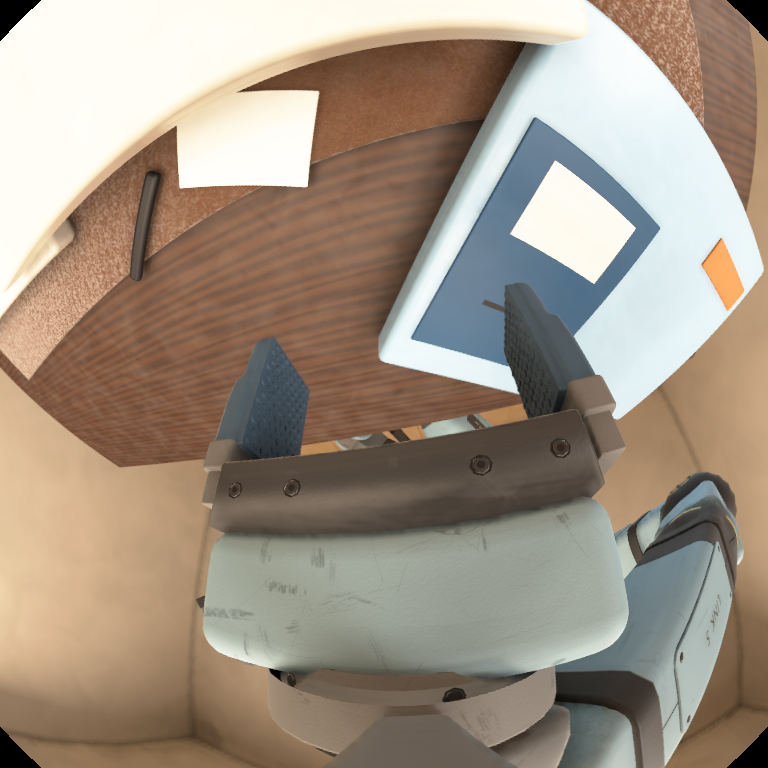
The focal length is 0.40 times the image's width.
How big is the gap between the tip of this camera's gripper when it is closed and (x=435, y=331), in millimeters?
187

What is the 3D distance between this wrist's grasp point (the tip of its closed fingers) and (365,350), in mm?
273

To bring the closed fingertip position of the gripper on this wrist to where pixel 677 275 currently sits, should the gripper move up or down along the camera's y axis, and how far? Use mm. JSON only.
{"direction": "up", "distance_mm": 111}

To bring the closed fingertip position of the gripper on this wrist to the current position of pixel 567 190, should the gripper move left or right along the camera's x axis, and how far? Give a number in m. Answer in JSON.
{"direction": "right", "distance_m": 0.144}

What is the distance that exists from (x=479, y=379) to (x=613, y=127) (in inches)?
12.48

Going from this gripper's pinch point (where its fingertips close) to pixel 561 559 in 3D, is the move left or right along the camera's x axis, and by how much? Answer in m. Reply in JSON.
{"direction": "right", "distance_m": 0.027}

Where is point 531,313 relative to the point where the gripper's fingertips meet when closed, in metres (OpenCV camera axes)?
(0.045, -0.006, -0.036)

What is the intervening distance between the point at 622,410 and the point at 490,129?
0.522 m

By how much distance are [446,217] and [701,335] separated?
1.528 ft

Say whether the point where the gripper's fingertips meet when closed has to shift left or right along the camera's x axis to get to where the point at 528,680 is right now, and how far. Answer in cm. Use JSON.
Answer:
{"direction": "right", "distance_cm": 2.1}

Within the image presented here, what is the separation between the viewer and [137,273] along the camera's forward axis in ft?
0.859

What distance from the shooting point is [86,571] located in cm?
98.3

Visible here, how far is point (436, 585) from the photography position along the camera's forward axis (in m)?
0.047

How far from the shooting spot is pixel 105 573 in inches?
43.61

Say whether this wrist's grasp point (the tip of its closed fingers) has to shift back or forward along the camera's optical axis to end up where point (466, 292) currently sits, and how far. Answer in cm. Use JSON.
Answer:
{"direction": "forward", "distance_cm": 14.1}

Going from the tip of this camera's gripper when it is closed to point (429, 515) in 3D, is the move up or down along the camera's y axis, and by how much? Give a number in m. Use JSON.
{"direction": "down", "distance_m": 0.043}

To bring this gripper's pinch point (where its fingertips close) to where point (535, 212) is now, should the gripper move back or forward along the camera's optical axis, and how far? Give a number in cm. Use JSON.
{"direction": "forward", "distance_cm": 7.5}

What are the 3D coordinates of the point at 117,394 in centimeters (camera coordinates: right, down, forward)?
(-53.3, 2.1, 46.0)

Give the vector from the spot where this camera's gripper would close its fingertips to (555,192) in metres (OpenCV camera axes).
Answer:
(0.133, -0.136, 0.059)

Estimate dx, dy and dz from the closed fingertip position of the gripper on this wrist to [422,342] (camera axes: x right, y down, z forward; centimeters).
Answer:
(3.6, -2.7, 19.5)
